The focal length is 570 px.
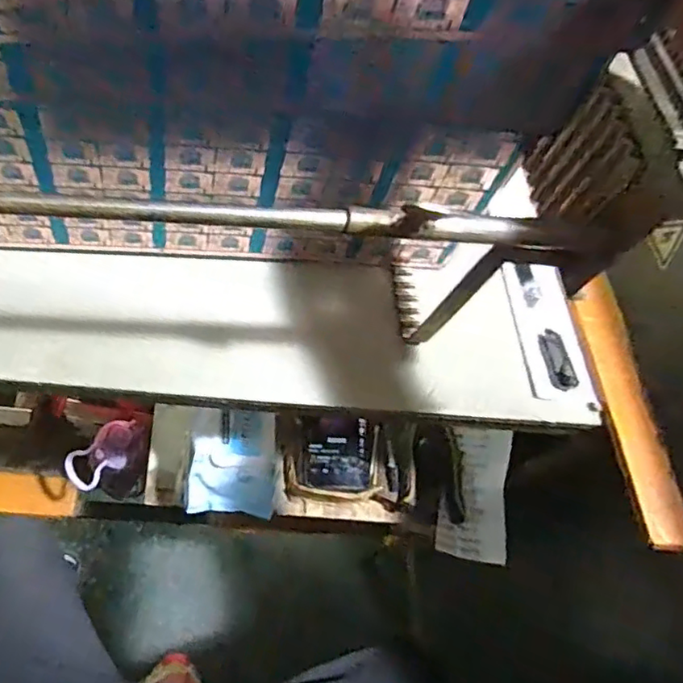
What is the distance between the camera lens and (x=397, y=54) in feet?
1.091

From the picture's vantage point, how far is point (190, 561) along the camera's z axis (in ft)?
3.673

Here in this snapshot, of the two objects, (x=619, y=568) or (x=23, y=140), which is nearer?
(x=23, y=140)

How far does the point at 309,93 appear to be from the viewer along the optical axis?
0.353 m

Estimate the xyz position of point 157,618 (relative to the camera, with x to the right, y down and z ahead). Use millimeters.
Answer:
(-362, 534, 1047)

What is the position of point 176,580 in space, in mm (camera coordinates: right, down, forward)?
(-338, 475, 1089)

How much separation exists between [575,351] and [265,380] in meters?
0.261

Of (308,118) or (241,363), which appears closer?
(308,118)

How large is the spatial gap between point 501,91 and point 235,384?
10.78 inches

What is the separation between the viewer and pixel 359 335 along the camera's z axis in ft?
1.583

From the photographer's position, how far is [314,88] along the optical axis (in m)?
0.351

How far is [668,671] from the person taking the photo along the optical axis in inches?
24.71

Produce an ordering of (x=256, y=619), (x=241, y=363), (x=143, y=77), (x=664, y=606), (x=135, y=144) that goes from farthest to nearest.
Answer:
(x=256, y=619)
(x=664, y=606)
(x=241, y=363)
(x=135, y=144)
(x=143, y=77)

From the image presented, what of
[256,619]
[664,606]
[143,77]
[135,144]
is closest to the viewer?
[143,77]

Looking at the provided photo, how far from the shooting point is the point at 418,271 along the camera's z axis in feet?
1.793

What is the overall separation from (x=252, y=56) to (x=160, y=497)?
492 millimetres

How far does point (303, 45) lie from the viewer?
1.032 feet

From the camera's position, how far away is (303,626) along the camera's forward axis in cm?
117.2

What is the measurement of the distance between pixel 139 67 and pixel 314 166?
146 millimetres

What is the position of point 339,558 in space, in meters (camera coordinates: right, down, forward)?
(-0.022, 0.446, 1.209)

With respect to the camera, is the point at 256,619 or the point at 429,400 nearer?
the point at 429,400

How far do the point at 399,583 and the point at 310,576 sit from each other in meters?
0.175

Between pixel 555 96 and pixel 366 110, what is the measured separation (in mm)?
109
